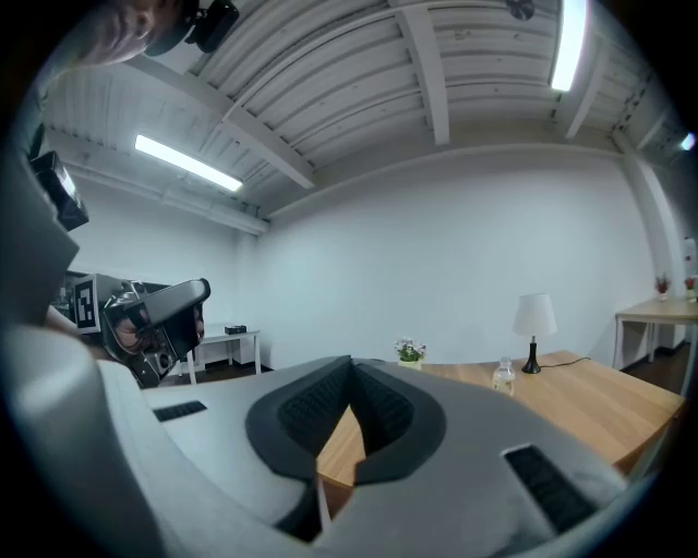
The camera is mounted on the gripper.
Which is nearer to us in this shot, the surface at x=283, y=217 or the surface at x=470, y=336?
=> Of the surface at x=283, y=217 and the surface at x=470, y=336, nearest the camera position is the surface at x=470, y=336.
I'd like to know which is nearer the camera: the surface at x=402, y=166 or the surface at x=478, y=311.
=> From the camera's viewpoint, the closer of the surface at x=402, y=166 and the surface at x=478, y=311 is the surface at x=478, y=311.
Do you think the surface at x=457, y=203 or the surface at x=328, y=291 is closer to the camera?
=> In the comparison between the surface at x=457, y=203 and the surface at x=328, y=291, the closer to the camera is the surface at x=457, y=203.
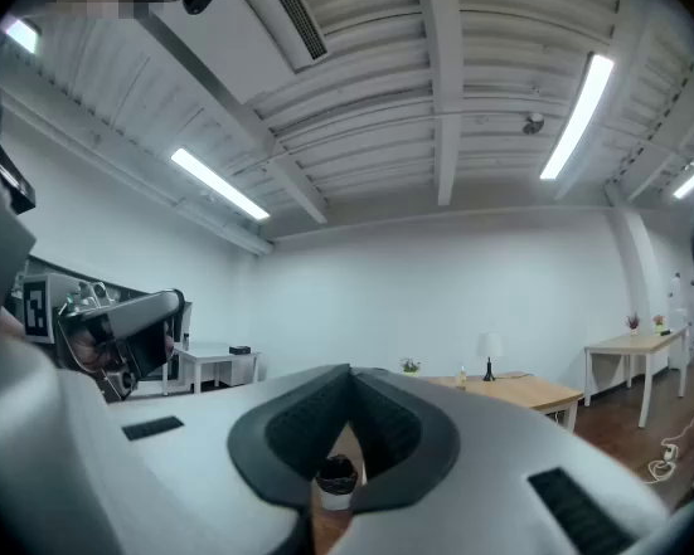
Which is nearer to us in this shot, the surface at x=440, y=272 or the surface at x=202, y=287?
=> Of the surface at x=440, y=272 and the surface at x=202, y=287, nearest the camera position is the surface at x=440, y=272.
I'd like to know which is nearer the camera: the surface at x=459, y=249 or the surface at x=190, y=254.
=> From the camera's viewpoint, the closer of the surface at x=459, y=249 and the surface at x=190, y=254 is the surface at x=459, y=249.
